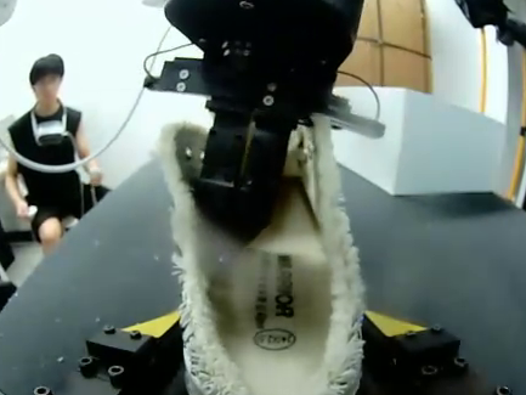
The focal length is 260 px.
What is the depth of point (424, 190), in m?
0.329
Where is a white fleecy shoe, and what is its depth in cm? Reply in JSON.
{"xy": [272, 304], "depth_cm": 11.7}
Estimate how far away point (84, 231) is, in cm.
22.3
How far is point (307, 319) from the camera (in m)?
0.109
